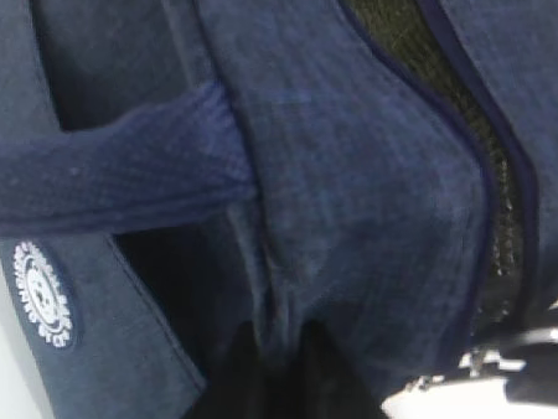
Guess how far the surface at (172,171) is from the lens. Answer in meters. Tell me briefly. The camera sees the surface at (172,171) at a depth of 0.092 meters.
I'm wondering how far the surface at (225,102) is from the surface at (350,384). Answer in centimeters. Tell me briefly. The surface at (225,102) lies at a distance from the surface at (350,384) of about 4.7 centimeters.
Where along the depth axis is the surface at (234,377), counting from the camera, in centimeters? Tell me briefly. Looking through the camera, the surface at (234,377) is about 9.3 centimeters away.
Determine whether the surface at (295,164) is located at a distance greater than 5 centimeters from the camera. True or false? true
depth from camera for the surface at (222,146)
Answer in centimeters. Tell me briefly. The depth of the surface at (222,146) is 9.2 centimeters.
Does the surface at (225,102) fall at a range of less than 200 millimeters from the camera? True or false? true
